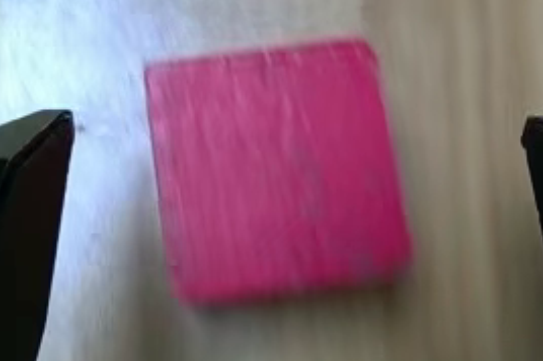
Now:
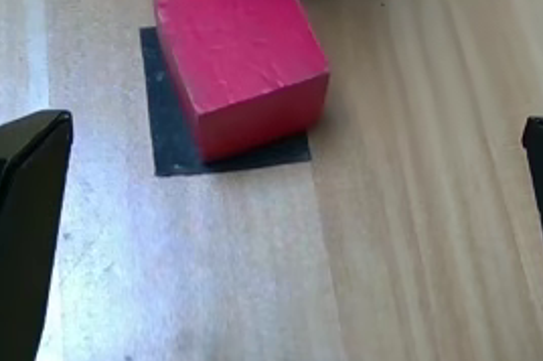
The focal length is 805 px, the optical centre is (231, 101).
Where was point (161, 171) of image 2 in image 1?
out of view
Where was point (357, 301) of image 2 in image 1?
[393, 85]
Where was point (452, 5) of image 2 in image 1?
out of view
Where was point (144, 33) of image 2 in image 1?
out of view
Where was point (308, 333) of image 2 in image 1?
hidden
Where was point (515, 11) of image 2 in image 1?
out of view
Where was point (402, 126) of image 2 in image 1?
out of view
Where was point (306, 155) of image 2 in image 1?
out of view
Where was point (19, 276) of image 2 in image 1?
on the gripper
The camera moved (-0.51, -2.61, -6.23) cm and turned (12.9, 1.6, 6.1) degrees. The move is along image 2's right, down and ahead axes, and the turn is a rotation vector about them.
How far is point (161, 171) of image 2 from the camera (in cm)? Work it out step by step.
Match in image 1: out of view, so can't triangulate
Depth ≈ 25.0 cm
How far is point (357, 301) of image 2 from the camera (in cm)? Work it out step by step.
Match in image 1: (393, 85)
Lens distortion: small
Corrected for the turn = (393, 85) rotated by (-12.9, -1.6, -6.1) degrees = (380, 251)
Parallax in y = 251 - 301 = -50 px
Pixels from centre = 251 - 101 = 150 px
Depth = (focal length · move down - pixels from centre · move ahead) / parallax = (805 · (-2.61) - 150 · (-6.23)) / (-50) = (-2101.05 - (-934.5)) / (-50) = -1166.55 / (-50) = 23.3 cm
